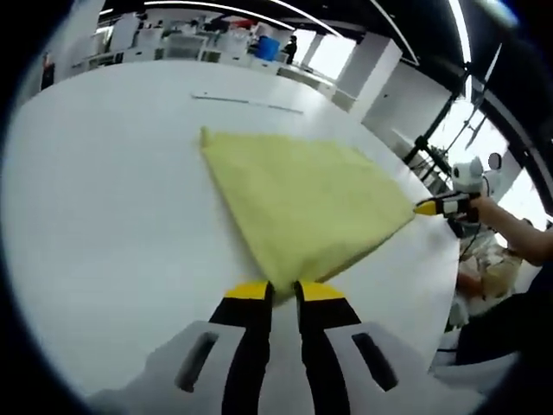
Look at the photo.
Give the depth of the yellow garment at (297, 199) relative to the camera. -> around 7.2 inches
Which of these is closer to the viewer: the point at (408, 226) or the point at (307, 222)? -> the point at (307, 222)
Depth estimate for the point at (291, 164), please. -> around 9.4 inches
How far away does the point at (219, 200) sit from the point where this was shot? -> around 6.3 inches
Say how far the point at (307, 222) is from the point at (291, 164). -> around 4.0 inches
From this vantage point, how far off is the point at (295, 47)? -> around 120.1 inches
